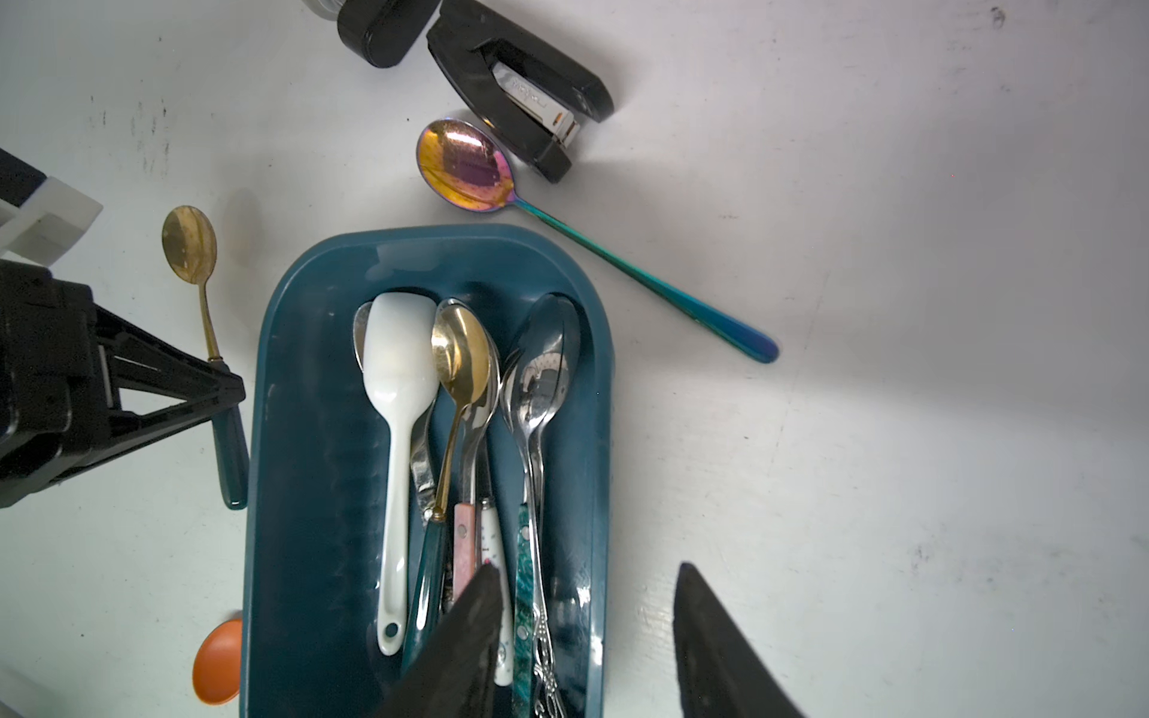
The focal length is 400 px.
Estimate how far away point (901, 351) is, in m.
0.17
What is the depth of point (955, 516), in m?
0.16
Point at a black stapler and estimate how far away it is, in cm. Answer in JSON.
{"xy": [473, 38], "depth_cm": 20.0}
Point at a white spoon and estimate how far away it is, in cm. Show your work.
Pixel: (401, 380)
Edge pixels: (398, 292), (407, 587)
Size in the image = sqrt((407 - 398)^2 + (587 - 292)^2) = 295 px
Real size: about 15.5 cm
Depth = focal length * real size / size in the image = 400 * 15.5 / 295 = 21.0 cm
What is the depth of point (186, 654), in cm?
27.8
